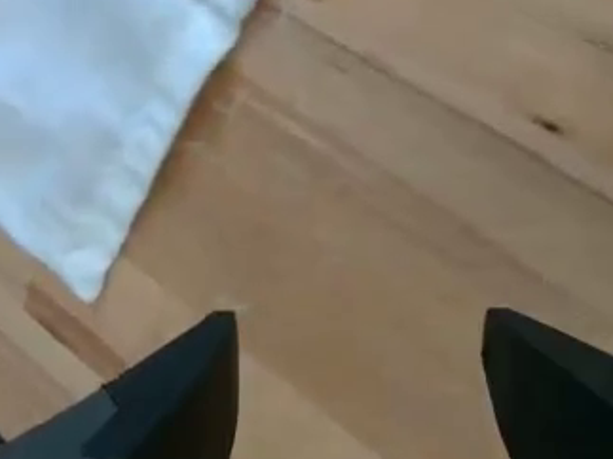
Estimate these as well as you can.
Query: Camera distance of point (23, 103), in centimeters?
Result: 19.3 cm
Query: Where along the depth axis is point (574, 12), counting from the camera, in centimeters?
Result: 11.7 cm
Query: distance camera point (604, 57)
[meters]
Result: 0.116 m
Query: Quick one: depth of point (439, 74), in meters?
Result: 0.131 m
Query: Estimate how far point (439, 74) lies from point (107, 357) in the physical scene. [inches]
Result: 5.4 in
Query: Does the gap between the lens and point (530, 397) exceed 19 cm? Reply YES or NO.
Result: NO
